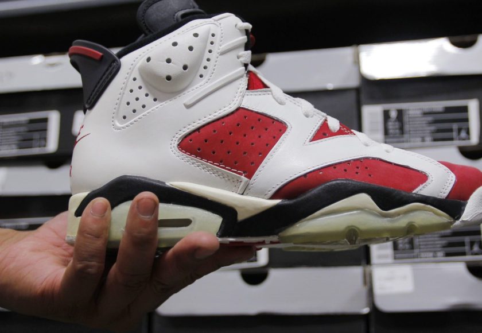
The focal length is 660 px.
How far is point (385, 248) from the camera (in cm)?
62.0
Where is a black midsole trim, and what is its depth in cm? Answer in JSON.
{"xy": [275, 213], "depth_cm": 43.3}
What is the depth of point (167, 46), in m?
0.436
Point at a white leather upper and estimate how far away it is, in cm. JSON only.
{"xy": [197, 100], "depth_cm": 44.0}
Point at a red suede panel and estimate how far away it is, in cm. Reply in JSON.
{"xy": [357, 174], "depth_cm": 44.7}
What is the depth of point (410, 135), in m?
0.636
